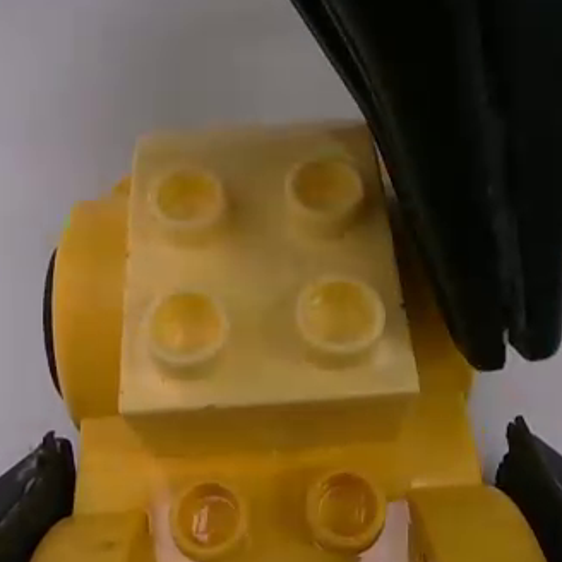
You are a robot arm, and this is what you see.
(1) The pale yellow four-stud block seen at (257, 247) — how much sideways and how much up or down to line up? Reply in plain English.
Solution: Shift 3 millimeters left and 35 millimeters up.
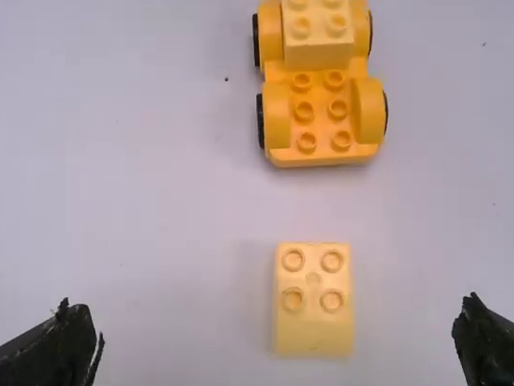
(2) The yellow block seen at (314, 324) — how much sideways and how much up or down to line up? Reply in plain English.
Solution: Shift 17 millimeters right and 42 millimeters down.
